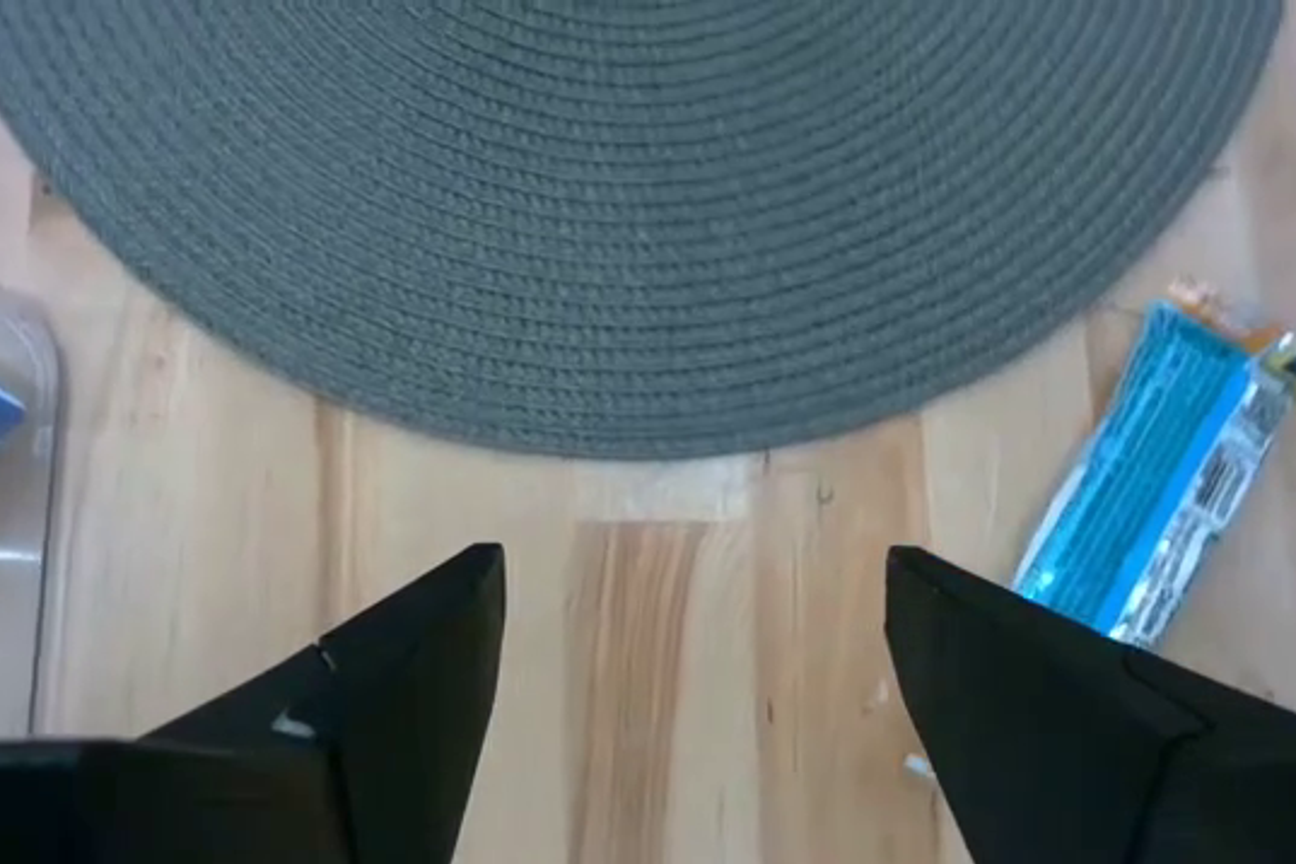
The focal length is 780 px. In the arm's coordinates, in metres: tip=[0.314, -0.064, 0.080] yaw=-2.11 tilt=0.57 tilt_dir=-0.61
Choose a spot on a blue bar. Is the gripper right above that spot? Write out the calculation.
Blue bar: pixel (1149, 471)
Where the gripper would land: (655, 595)
Gap right in the image: about 0.115 m
Gap up in the image: about 0.027 m
Image right, in the arm's axes = (cos(yaw), sin(yaw)) = (cos(-2.11), sin(-2.11)) = (-0.513, -0.858)
Image up, in the arm's axes = (-sin(yaw), cos(yaw)) = (0.858, -0.513)
Move = gap right * image right + gap up * image up = 0.115 * (-0.513, -0.858) + 0.027 * (0.858, -0.513) = (-0.036, -0.113) m
New position = tip + move = (0.314, -0.064) + (-0.036, -0.113) = (0.278, -0.177) m
Length of the move = sqrt((-0.036)^2 + (-0.113)^2) = 0.119 m
Lined up (within 0.02 m)? 0.119 >= 0.02, so no
